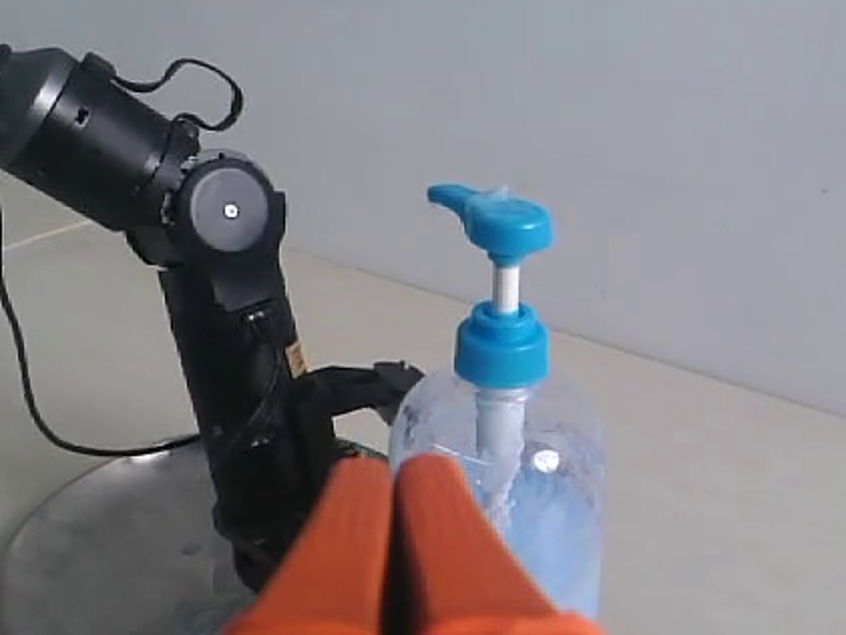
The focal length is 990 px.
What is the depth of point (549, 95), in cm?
78.4
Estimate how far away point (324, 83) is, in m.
0.913
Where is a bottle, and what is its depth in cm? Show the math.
Position in the image: (519, 429)
Edges: (403, 398), (588, 403)
Span in pixels = √((588 − 403)² + (403 − 398)²) = 185 px
Actual span ≈ 7.7 cm
Distance from the camera = focal length × actual span ÷ span in pixels = 990 × 7.7 ÷ 185 = 41.2 cm
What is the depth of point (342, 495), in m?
0.105
